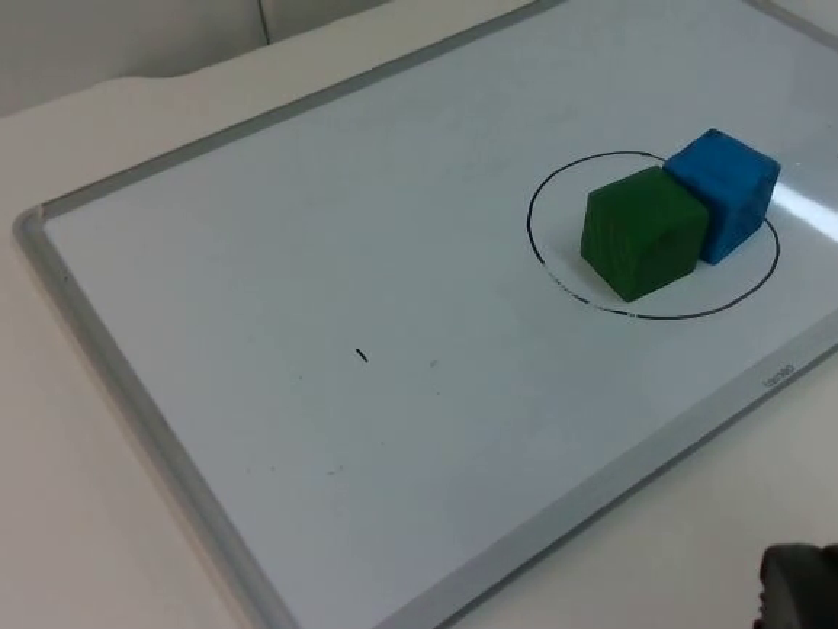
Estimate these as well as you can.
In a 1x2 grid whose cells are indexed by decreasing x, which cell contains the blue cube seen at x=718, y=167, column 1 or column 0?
column 0
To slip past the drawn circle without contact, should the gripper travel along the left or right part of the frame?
left
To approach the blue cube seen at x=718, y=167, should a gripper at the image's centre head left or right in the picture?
right
